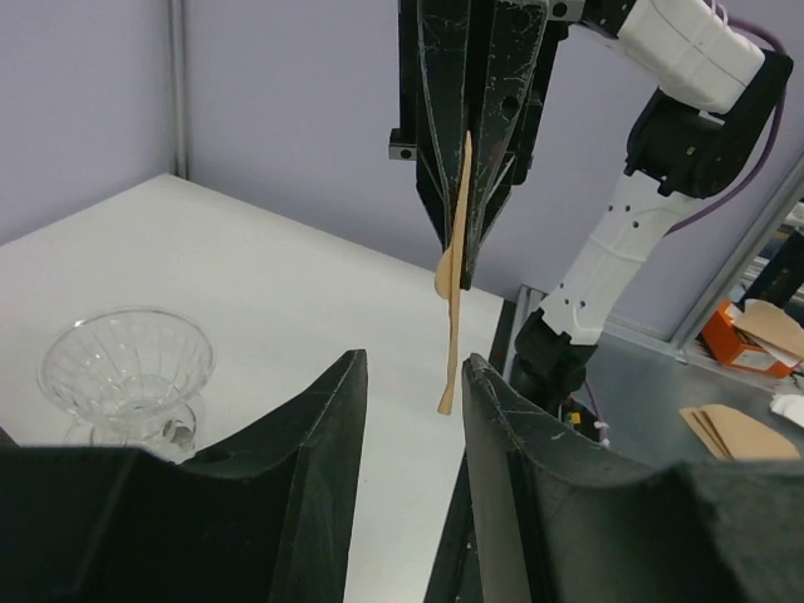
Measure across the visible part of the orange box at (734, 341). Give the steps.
Physical span: about 13.4 cm
Endpoints: (711, 318), (768, 375)
Apparent span = sqrt((768 - 711)^2 + (375 - 318)^2) = 81 px
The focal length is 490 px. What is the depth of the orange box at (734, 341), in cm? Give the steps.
Depth = focal length * physical span / apparent span = 490 * 13.4 / 81 = 81.1 cm
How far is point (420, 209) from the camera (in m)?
0.916
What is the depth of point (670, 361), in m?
0.848
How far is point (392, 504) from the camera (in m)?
0.520
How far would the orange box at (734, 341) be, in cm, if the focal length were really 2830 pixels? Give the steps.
Depth = focal length * physical span / apparent span = 2830 * 13.4 / 81 = 468.2 cm
